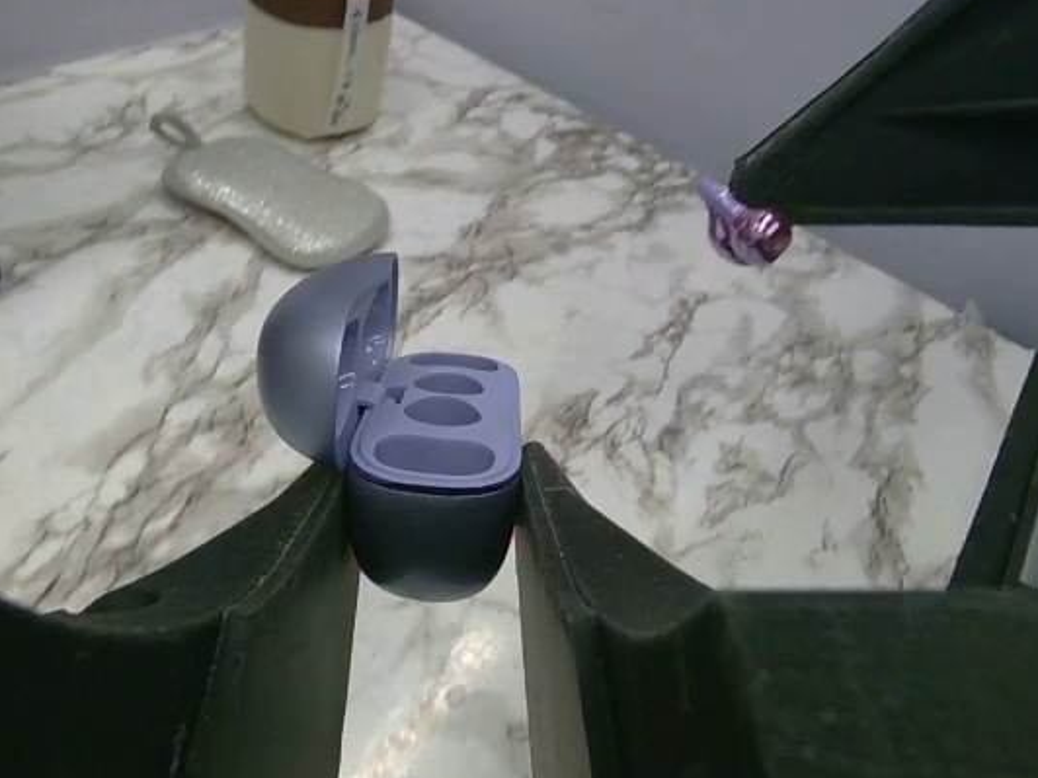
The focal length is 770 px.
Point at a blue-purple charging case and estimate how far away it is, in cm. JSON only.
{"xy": [420, 429], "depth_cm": 12.4}
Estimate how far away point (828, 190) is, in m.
0.175
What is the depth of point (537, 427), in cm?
42.1
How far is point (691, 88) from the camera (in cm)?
68.5
